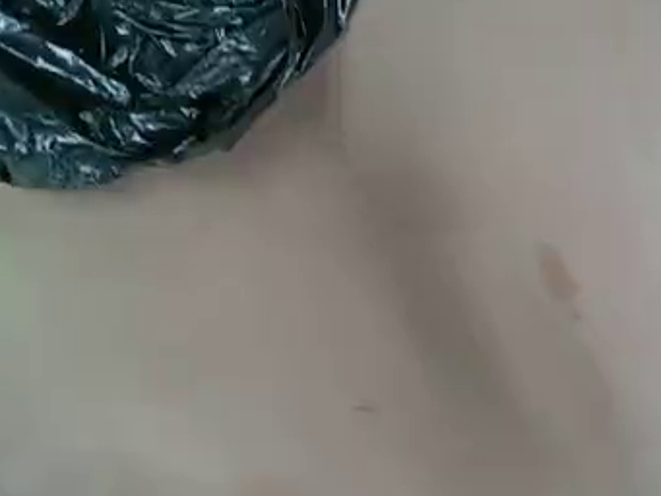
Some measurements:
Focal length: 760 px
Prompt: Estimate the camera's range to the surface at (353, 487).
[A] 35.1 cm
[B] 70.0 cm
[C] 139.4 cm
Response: B

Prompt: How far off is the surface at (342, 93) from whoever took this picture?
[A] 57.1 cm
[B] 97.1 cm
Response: A

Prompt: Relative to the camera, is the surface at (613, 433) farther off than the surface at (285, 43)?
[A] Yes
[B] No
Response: A

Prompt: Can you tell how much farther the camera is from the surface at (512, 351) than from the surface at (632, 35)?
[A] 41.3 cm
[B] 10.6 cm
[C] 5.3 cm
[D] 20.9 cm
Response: B

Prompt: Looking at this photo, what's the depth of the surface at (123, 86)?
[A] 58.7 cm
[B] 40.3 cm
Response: A

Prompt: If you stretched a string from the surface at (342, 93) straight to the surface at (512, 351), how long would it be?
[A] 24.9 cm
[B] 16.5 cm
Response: A

